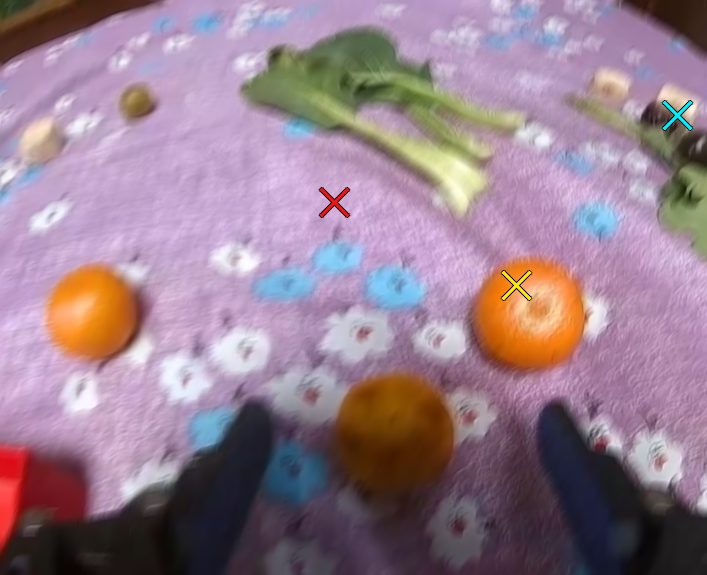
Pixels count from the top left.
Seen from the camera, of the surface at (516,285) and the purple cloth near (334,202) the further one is the purple cloth near (334,202).
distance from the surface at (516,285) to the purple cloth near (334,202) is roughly 10 cm
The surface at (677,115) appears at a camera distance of 24 cm.
